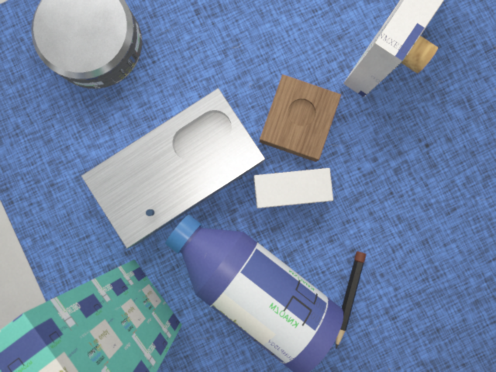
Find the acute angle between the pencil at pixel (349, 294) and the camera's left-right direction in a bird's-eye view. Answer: ~74 degrees.
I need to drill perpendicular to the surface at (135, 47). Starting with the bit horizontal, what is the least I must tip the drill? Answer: ~0 degrees.
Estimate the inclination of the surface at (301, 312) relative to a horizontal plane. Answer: ~24 degrees.
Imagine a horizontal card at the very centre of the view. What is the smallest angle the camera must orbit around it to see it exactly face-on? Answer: ~3 degrees.
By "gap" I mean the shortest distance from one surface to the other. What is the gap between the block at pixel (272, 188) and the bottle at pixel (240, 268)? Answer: ~2.2 cm.
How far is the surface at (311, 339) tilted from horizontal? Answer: ~4 degrees.
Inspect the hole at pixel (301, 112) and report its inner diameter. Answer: ~2.4 cm.
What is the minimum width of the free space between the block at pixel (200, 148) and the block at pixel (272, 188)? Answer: ~0.7 cm.
